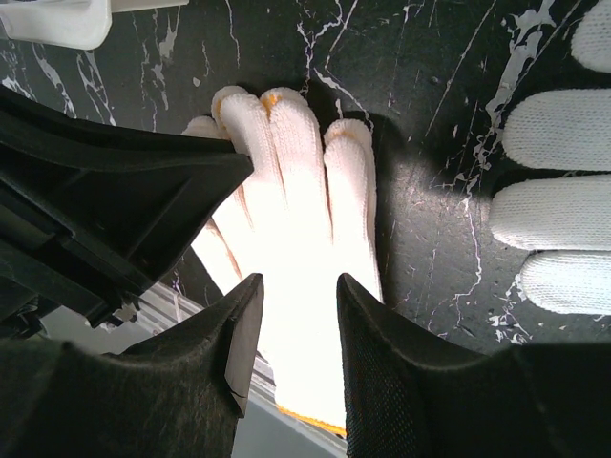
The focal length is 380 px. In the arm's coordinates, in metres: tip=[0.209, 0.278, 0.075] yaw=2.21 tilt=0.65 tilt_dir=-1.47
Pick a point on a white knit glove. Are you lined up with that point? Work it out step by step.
White knit glove: at (296, 224)
Going straight down, the gripper lands at: (353, 231)
Offset right in the image ≈ -0.034 m
Offset up in the image ≈ -0.007 m
Image right, in the arm's axes = (cos(yaw), sin(yaw)) = (cos(2.21), sin(2.21)) = (-0.597, 0.803)
Image up, in the arm's axes = (-sin(yaw), cos(yaw)) = (-0.803, -0.597)
Move = offset right × image right + offset up × image up = -0.034 × (-0.597, 0.803) + (-0.007) × (-0.803, -0.597) = (0.026, -0.023) m
Goal = tip + move = (0.209, 0.278) + (0.026, -0.023) = (0.235, 0.255) m
Length of the move = √(0.026² + (-0.023)²) = 0.035 m
Lined up (within 0.02 m)? 0.035 ≥ 0.02, so no
